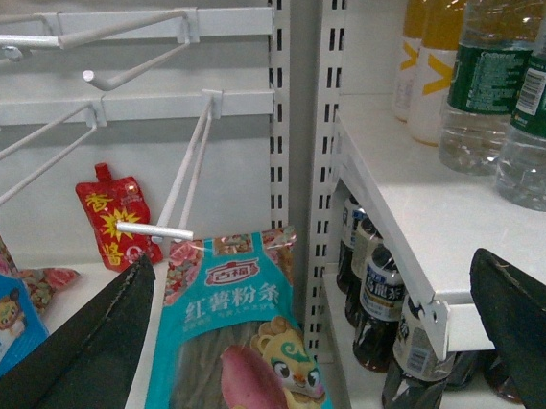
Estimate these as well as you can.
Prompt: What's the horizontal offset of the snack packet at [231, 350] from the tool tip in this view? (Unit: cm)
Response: Left 5.7 centimetres.

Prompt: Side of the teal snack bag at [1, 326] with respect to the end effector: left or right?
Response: Left.

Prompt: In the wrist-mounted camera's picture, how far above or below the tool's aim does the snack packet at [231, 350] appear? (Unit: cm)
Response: Down 29.7 centimetres.

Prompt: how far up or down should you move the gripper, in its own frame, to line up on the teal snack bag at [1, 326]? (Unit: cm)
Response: Down 22.4 centimetres.

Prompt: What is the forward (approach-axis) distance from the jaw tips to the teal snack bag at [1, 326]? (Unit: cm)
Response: Roughly 16.8 centimetres.

